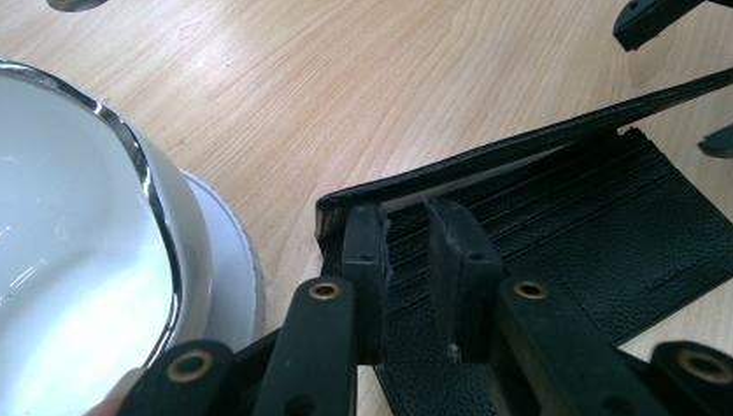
Distance of the spot at pixel x=116, y=44 from the lens? Use metres. A rough figure will do.
Approx. 0.26m
The spot at pixel x=569, y=48 — depth? Use metres. A rough figure will do.
Approx. 0.26m
Checking: how far is the chrome-rimmed bowl seen at x=65, y=262 from the spot at pixel x=493, y=299? Use metres. A rough figure will do.
Approx. 0.18m
